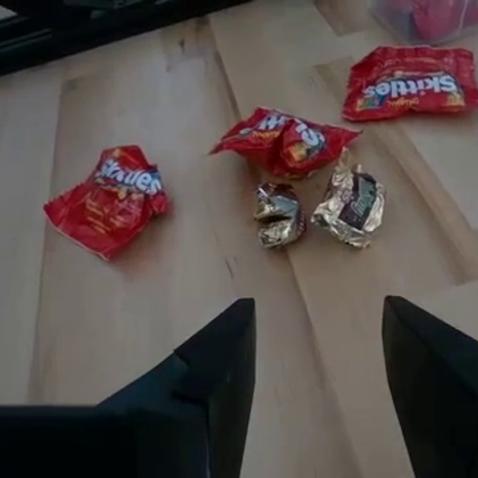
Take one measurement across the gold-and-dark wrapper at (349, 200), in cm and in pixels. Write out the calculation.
Physical span ≈ 3.1 cm
Edge pixels: (326, 189), (381, 216)
Span in pixels = √((381 - 326)² + (216 - 189)²) = 61 px
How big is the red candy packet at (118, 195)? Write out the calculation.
Physical span ≈ 6.5 cm
Edge pixels: (73, 238), (153, 164)
Span in pixels = √((153 - 73)² + (238 - 164)²) = 109 px
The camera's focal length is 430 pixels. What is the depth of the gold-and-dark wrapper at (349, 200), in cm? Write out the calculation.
Distance = focal length · physical span / span in pixels = 430 · 3.1 / 61 = 21.9 cm
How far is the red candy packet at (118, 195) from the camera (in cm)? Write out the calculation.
Distance = focal length · physical span / span in pixels = 430 · 6.5 / 109 = 25.6 cm
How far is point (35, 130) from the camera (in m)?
0.335
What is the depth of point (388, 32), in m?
0.332
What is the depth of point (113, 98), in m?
0.343
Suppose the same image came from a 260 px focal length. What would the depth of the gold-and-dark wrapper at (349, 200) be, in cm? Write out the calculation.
Distance = focal length · physical span / span in pixels = 260 · 3.1 / 61 = 13.2 cm
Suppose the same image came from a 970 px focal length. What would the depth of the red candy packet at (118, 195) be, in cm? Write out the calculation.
Distance = focal length · physical span / span in pixels = 970 · 6.5 / 109 = 57.8 cm
